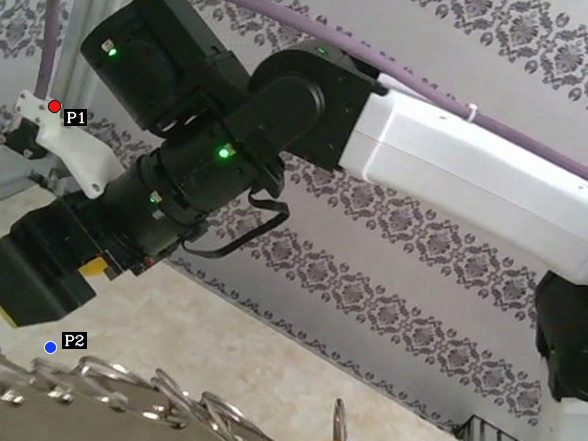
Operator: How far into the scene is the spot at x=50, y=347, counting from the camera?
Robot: 0.577 m.
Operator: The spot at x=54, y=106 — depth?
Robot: 0.386 m.
